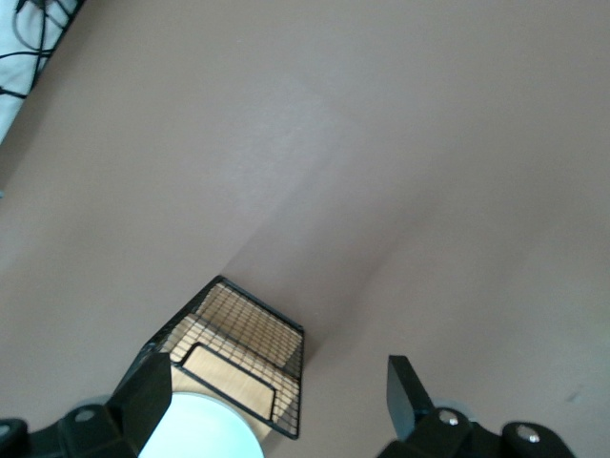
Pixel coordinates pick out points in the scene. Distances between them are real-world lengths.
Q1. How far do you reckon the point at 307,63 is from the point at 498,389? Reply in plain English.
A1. Straight-line distance, the point at 307,63 to the point at 498,389: 575 millimetres.

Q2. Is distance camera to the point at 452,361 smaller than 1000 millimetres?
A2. yes

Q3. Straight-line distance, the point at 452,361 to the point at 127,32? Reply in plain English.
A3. Straight-line distance, the point at 452,361 to the point at 127,32: 679 millimetres.

